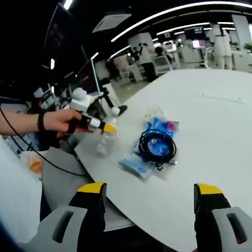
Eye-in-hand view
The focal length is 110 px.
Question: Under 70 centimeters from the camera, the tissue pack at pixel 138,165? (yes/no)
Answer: yes

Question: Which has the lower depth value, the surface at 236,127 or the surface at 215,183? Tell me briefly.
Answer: The closer one is the surface at 215,183.

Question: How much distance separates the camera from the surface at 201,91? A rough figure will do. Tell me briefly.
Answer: Close to 48 centimeters.

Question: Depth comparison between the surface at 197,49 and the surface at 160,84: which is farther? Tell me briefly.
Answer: It would be the surface at 197,49.

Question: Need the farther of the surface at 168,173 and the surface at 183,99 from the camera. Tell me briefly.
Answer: The surface at 183,99 sits farther back.

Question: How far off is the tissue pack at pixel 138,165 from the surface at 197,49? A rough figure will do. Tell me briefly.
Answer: ~360 centimeters

